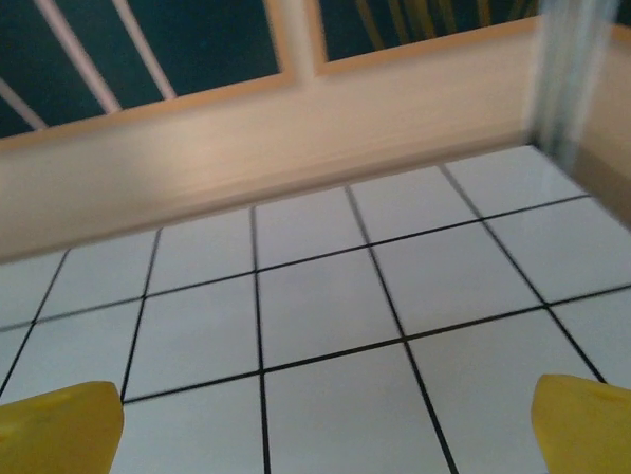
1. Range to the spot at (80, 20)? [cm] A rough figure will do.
roughly 35 cm
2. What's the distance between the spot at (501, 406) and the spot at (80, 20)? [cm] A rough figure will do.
roughly 43 cm
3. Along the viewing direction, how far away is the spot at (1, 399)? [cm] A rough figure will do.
roughly 30 cm
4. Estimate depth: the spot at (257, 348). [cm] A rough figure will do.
roughly 30 cm
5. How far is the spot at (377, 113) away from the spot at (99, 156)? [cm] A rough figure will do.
roughly 28 cm
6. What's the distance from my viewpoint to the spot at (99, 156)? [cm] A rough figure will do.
roughly 41 cm
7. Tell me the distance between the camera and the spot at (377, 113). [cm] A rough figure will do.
roughly 43 cm
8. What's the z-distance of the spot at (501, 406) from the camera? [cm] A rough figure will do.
roughly 24 cm
